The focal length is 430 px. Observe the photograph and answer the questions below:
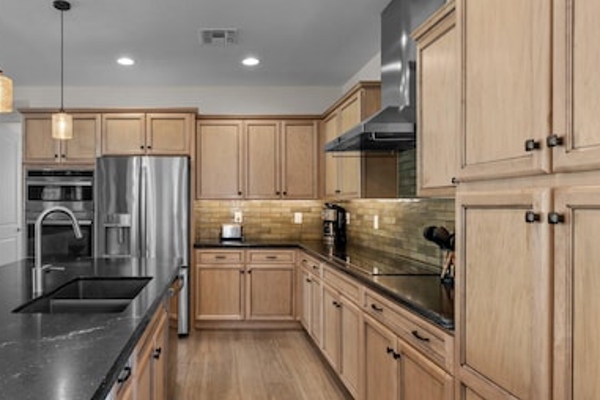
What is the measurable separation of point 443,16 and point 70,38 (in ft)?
9.41

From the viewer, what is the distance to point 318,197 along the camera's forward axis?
498 centimetres

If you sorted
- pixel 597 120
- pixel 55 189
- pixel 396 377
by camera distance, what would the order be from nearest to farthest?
pixel 597 120
pixel 396 377
pixel 55 189

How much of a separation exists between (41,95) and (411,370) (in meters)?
4.83

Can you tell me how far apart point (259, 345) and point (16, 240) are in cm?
392

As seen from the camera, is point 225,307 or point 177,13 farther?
point 225,307

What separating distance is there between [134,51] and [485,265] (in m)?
3.41

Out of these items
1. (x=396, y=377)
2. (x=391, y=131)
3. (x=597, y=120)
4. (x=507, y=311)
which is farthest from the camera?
(x=391, y=131)

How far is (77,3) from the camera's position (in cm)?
277

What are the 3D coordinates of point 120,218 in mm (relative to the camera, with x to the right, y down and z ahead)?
(-1873, 188, 4216)

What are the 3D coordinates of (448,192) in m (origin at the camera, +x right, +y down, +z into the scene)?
(0.62, -0.03, 2.05)

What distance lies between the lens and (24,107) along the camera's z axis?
4333 millimetres

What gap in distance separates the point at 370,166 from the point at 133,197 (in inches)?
93.2

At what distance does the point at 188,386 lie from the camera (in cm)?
305

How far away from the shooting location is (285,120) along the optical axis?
494cm

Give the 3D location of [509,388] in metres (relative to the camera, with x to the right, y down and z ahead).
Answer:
(0.58, 0.54, 1.37)

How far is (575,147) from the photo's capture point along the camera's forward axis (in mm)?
1158

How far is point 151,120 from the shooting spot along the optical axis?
444cm

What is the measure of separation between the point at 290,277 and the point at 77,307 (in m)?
2.85

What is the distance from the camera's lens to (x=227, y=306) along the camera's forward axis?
4.49 metres

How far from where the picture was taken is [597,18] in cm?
110

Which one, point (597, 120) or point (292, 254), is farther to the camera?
point (292, 254)

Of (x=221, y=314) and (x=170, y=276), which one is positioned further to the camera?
(x=221, y=314)
